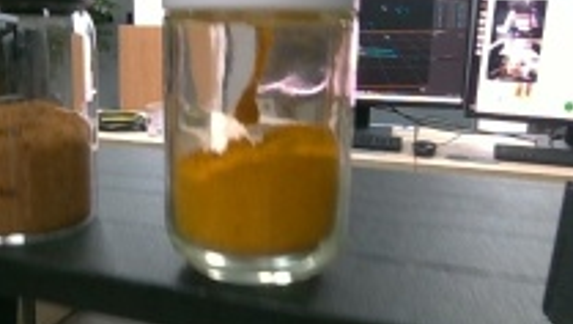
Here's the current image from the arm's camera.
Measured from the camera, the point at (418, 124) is 192.0 centimeters away.
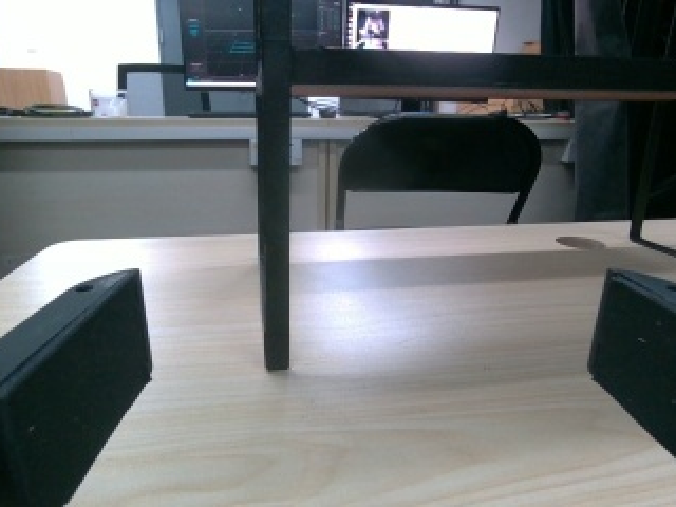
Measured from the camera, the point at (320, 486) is 19.6 centimeters away.
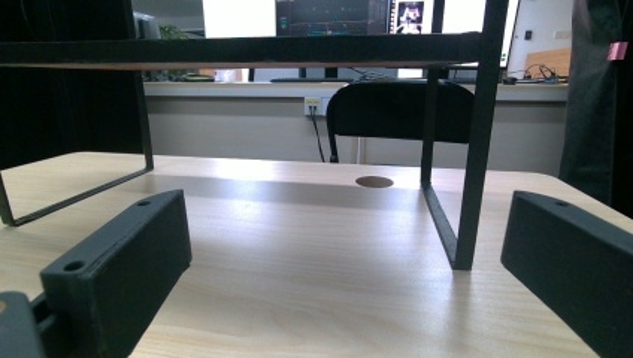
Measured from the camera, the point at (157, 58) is 22.0 centimeters away.
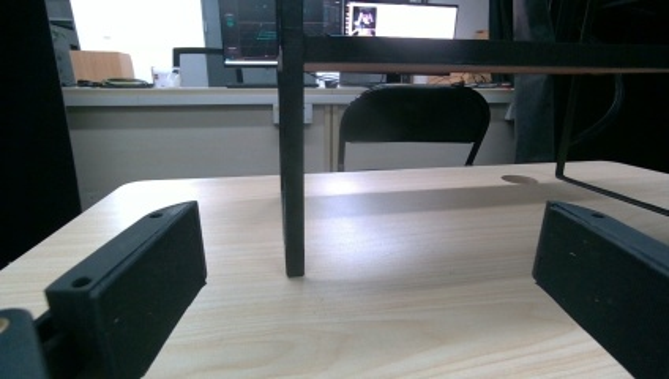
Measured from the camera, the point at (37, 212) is 106.7 centimeters away.
